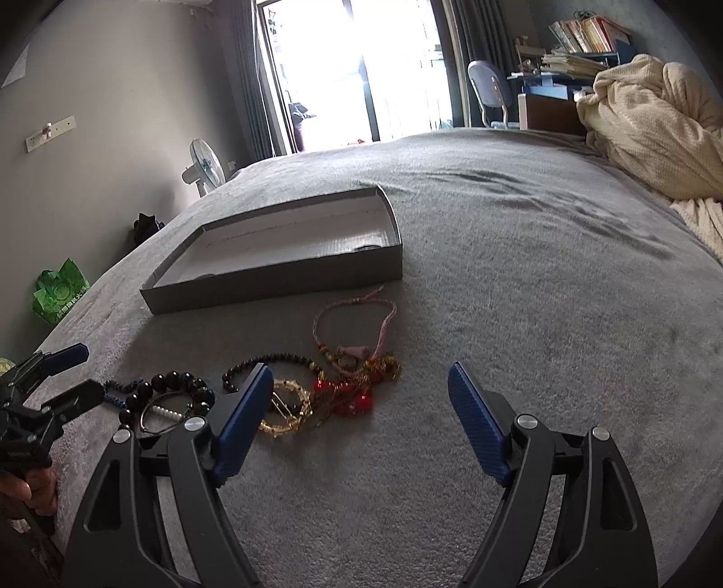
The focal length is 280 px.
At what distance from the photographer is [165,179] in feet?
4.730

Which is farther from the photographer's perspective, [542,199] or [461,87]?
[461,87]

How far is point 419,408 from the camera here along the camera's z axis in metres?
0.146

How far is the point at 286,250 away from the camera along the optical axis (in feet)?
1.105

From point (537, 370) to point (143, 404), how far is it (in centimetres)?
28.6

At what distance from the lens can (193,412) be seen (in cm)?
14.9

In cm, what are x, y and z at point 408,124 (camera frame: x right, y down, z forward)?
(48.9, -166.6, 228.4)

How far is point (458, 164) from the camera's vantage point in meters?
0.549

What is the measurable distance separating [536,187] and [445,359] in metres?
0.433

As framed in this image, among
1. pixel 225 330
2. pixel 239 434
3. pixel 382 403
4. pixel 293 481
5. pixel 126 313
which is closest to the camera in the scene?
pixel 239 434

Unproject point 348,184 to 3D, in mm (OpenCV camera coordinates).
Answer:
(-20, -230, 539)

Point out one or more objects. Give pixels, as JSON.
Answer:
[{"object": "green bag", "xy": [61, 290]}, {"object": "pink cord bracelet", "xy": [357, 326]}]

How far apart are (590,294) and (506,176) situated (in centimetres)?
37.6

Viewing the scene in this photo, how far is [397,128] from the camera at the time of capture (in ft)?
7.670

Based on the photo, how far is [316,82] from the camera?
88.89 inches

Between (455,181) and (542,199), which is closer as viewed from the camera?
(542,199)

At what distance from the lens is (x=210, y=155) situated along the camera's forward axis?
1.538m

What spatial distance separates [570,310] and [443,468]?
0.161m
